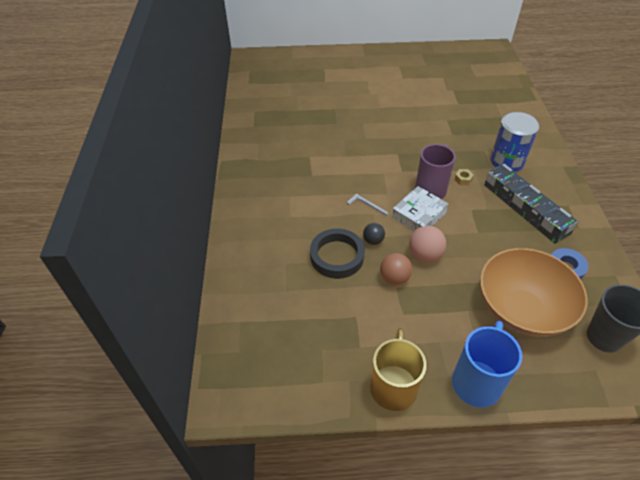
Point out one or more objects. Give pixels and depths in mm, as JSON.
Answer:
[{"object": "bowl", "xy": [533, 292], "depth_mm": 917}]

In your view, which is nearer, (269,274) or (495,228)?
(269,274)

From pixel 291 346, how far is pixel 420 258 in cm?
28.3

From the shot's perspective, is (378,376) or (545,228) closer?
(378,376)

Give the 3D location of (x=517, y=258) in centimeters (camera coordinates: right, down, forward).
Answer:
(35.1, 3.3, 92.0)

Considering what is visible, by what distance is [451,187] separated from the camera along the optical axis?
1097mm

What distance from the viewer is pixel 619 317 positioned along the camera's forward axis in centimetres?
85.3

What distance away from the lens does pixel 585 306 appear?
0.832 metres

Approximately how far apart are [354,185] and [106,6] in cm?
324.4

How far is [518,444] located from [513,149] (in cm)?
102.3

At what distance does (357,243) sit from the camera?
96.8 cm

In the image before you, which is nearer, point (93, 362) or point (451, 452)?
point (451, 452)

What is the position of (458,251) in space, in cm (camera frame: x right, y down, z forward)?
(26.3, 2.2, 98.5)

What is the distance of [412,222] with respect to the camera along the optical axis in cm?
100.4

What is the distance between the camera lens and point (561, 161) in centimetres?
114.6

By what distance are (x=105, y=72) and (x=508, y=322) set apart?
2.907m

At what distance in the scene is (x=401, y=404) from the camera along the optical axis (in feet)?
2.518

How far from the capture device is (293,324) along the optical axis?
0.885m
